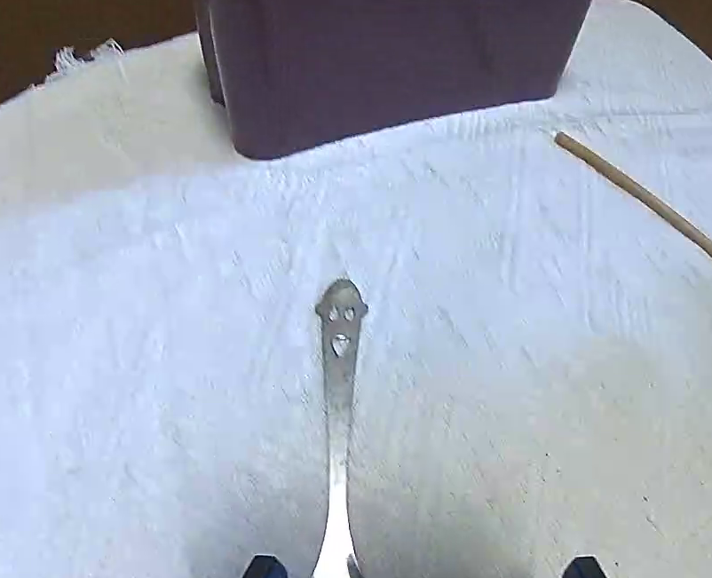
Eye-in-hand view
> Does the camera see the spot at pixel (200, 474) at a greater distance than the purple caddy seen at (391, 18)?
no
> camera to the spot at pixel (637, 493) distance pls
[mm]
157
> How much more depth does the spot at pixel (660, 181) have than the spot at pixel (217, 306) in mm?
52
